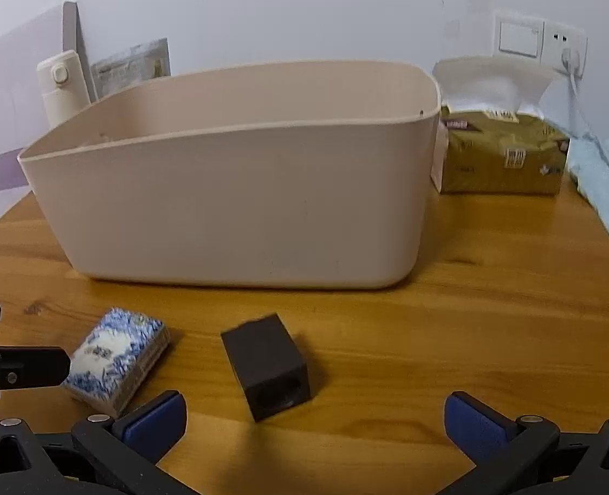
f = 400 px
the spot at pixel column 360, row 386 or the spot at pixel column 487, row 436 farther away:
The spot at pixel column 360, row 386.
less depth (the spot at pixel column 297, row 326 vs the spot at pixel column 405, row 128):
The spot at pixel column 405, row 128.
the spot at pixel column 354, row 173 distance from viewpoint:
7.9 inches.
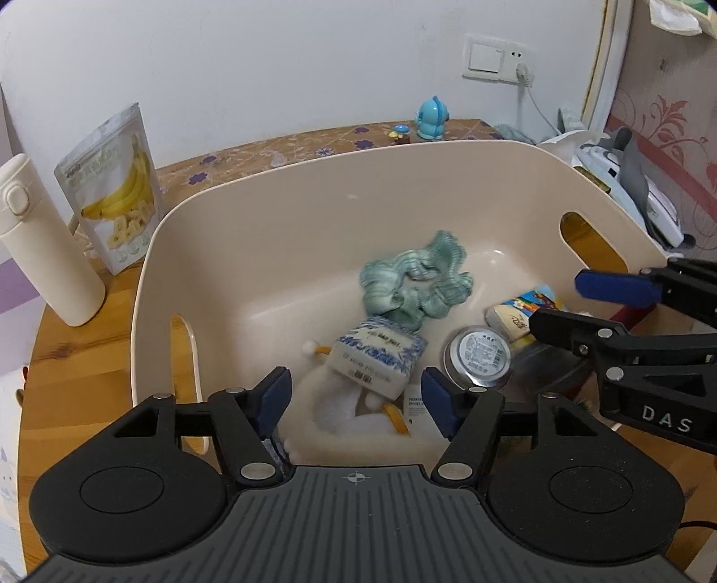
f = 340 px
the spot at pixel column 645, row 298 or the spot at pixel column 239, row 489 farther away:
The spot at pixel column 645, row 298.
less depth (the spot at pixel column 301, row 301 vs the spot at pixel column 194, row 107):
The spot at pixel column 301, row 301.
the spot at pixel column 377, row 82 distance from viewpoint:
18.6 inches.
